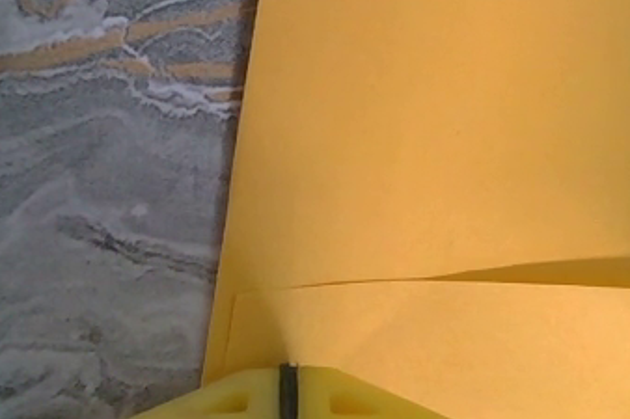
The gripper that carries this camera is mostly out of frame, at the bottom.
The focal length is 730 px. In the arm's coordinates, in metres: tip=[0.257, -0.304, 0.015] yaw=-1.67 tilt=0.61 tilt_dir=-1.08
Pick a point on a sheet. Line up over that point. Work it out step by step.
Sheet: at (509, 25)
Spot straight below the gripper: (277, 404)
Gap right in the image ≈ 0.035 m
Gap up in the image ≈ 0.050 m
Image right, in the arm's axes = (cos(yaw), sin(yaw)) = (cos(-1.67), sin(-1.67)) = (-0.099, -0.995)
Image up, in the arm's axes = (-sin(yaw), cos(yaw)) = (0.995, -0.099)
Move = gap right · image right + gap up · image up = 0.035 · (-0.099, -0.995) + 0.050 · (0.995, -0.099) = (0.046, -0.040) m
New position = tip + move = (0.257, -0.304) + (0.046, -0.040) = (0.303, -0.344) m
Distance to move = √(0.046² + (-0.040)²) = 0.061 m
Lined up to begin with (within 0.02 m)? 0.061 ≥ 0.02, so no
